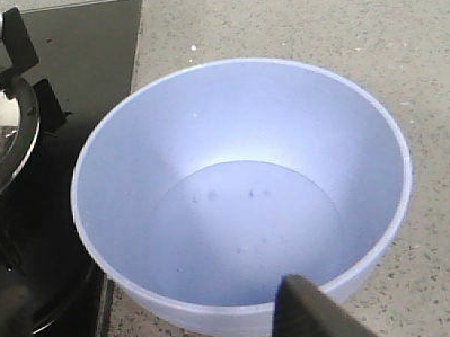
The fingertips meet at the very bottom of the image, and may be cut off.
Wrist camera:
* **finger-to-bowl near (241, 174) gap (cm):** 21.7
